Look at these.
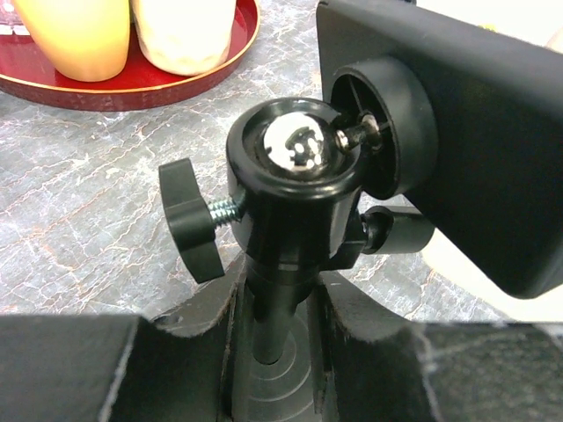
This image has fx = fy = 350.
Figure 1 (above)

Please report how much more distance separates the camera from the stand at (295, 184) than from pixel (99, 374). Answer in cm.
3.8 centimeters

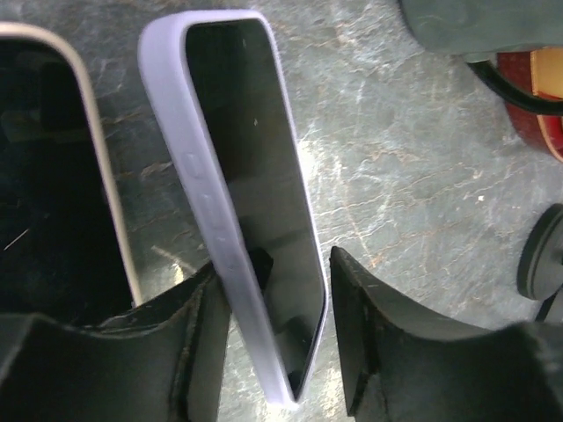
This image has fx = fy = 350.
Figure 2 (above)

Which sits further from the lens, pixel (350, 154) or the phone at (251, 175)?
Pixel (350, 154)

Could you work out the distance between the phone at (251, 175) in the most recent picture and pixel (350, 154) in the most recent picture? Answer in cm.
9.0 centimeters

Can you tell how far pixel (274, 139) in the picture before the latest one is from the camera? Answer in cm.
7.6 centimeters

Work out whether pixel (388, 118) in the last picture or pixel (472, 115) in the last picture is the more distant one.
Pixel (472, 115) in the last picture

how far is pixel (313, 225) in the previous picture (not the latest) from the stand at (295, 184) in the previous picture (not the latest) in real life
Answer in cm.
1.0 centimeters

